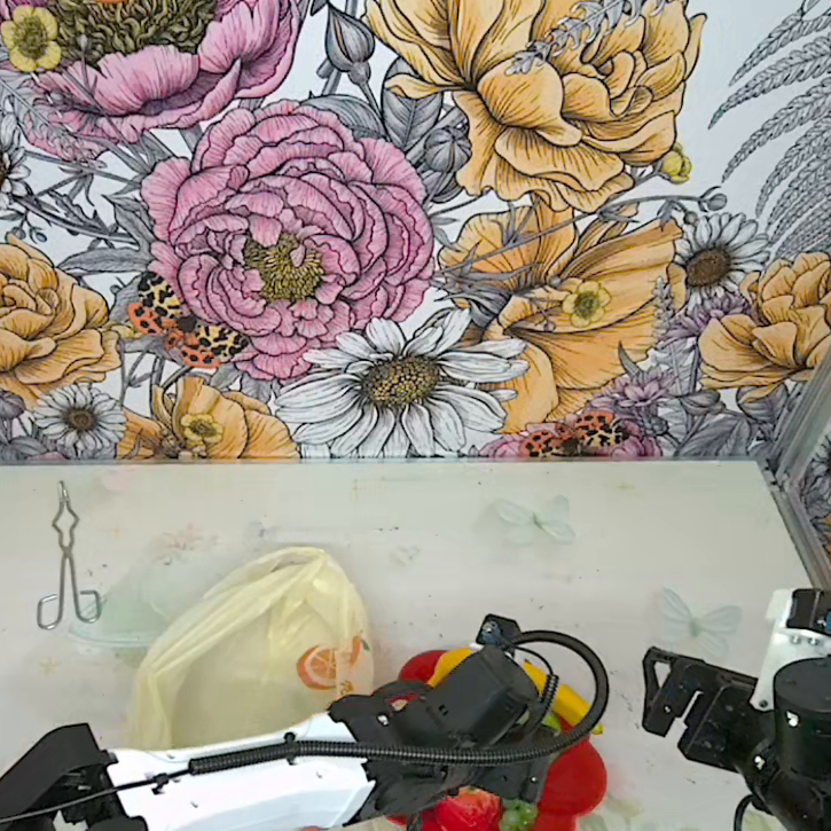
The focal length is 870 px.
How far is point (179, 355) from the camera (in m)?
1.14
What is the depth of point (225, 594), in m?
0.97
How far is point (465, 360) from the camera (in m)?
1.14
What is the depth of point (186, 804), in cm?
49.3
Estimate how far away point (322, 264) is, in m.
1.04
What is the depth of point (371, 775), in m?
0.58
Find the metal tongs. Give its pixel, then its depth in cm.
(64, 522), 118.0 cm
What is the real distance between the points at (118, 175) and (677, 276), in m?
0.67
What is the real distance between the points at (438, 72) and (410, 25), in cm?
5.2
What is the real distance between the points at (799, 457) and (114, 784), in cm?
112.0
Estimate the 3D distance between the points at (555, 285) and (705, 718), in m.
0.63
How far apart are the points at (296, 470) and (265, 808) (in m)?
0.78
